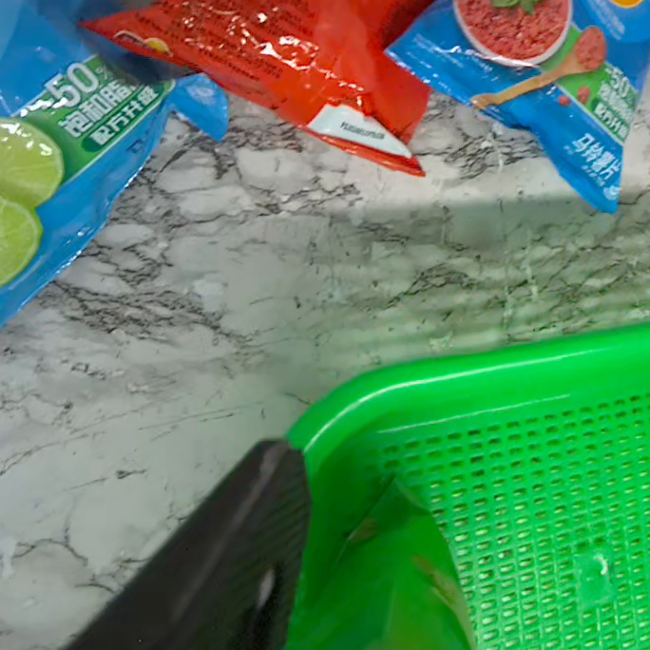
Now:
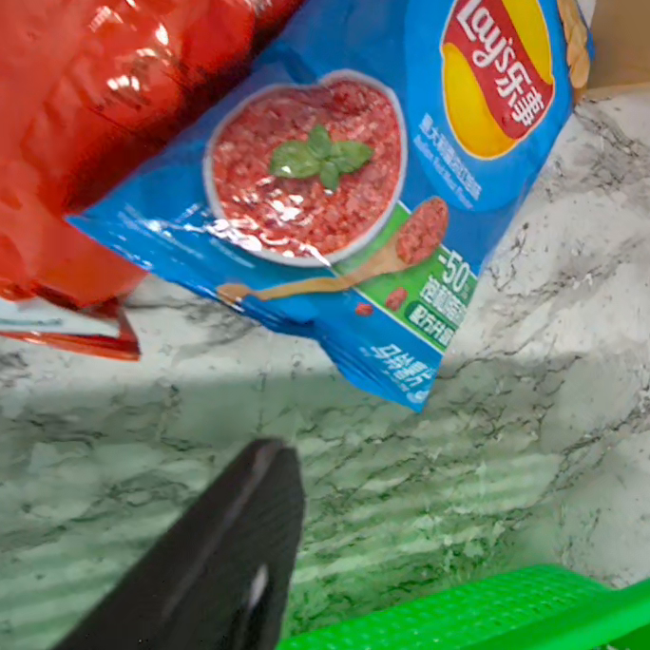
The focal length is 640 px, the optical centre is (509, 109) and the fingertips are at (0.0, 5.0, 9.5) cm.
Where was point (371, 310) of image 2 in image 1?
[568, 101]
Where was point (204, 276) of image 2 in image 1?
[463, 87]
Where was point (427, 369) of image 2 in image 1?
[614, 161]
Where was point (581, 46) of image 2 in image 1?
out of view
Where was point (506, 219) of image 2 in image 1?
[648, 60]
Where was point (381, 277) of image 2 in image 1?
[571, 76]
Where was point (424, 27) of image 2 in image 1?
out of view
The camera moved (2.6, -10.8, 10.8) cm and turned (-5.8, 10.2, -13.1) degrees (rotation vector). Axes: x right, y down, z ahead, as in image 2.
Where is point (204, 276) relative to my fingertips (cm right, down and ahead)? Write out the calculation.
Same point in image 1: (463, 87)
Lens distortion: small
Corrected for the turn = (463, 87) rotated by (5.8, -10.2, 13.1) degrees = (360, -3)
Parallax in y = -3 − 276 = -279 px
Pixels from centre = -3 − 109 = -112 px
Depth = (focal length × move down − pixels from centre × move ahead) / parallax = (640 × (-10.8) − (-112) × 10.8) / (-279) = (-6912 − (-1209.6)) / (-279) = -5702.4 / (-279) = 20.4 cm
Right of the camera ≈ -9.8 cm
Down from the camera ≈ 5.0 cm
Offset = (right, down, depth) − fingertips = (-9.8, 5.0, 20.4) − (0.0, 5.0, 9.5) = (-9.8, 0.0, 10.9) cm
Is that point where the fingertips would close? no
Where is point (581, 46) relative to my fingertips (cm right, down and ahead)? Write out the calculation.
Same point in image 1: out of view, so can't triangulate
Estimated depth ≈ 33.5 cm
Right of the camera ≈ 3.7 cm
Down from the camera ≈ -3.1 cm
Offset = (right, down, depth) − fingertips = (3.7, -3.1, 33.5) − (0.0, 5.0, 9.5) = (3.7, -8.1, 24.0) cm
Is that point where the fingertips would close? no
